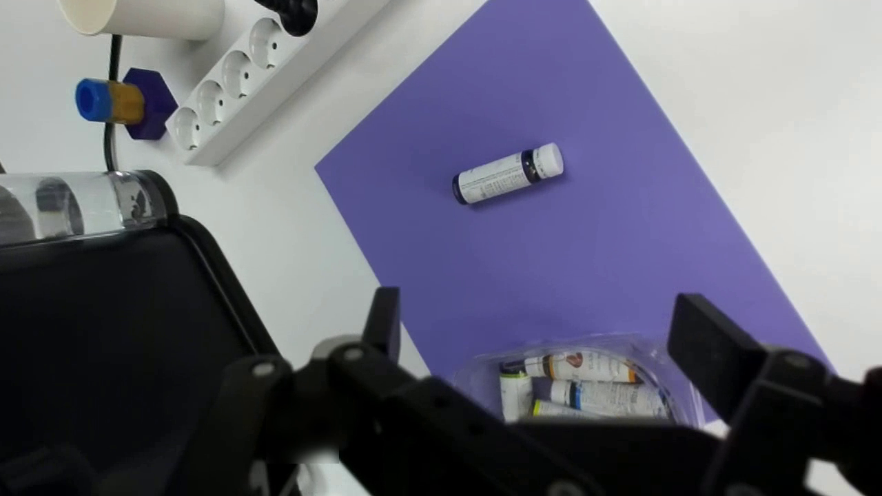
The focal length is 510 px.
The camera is 367 millimetres above the table.
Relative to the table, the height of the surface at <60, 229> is 114 millimetres.
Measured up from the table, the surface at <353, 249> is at 0 millimetres.
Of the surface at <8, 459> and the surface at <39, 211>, the surface at <8, 459> is higher.
